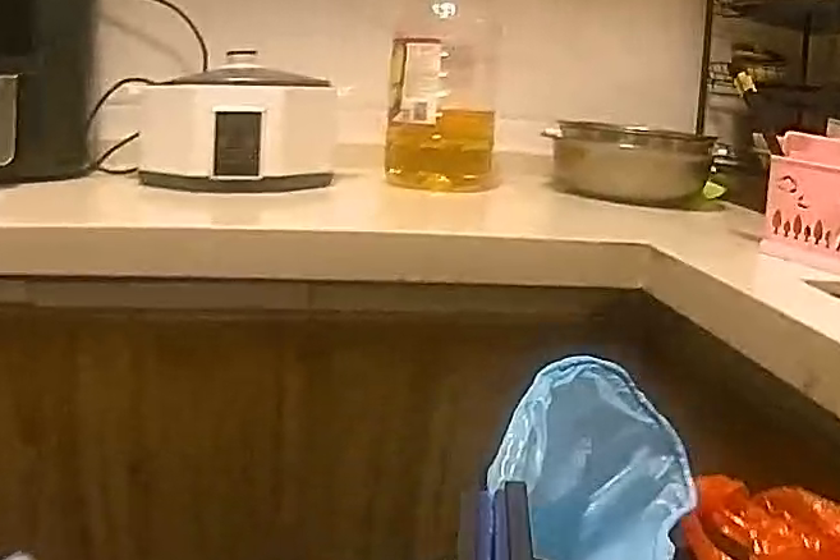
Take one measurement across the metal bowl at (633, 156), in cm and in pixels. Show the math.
Physical size ≈ 24.1 cm
Edges: (551, 155), (707, 174)
Apparent size = √((707 - 551)² + (174 - 155)²) = 157 px
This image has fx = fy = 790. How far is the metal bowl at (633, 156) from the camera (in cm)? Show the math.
Distance = focal length × physical size / apparent size = 790 × 24.1 / 157 = 121.3 cm
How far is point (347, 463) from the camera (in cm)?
82.2
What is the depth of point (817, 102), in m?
1.126
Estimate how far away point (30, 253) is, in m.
0.669
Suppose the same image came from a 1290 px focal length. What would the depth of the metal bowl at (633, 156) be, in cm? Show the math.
Distance = focal length × physical size / apparent size = 1290 × 24.1 / 157 = 198.0 cm
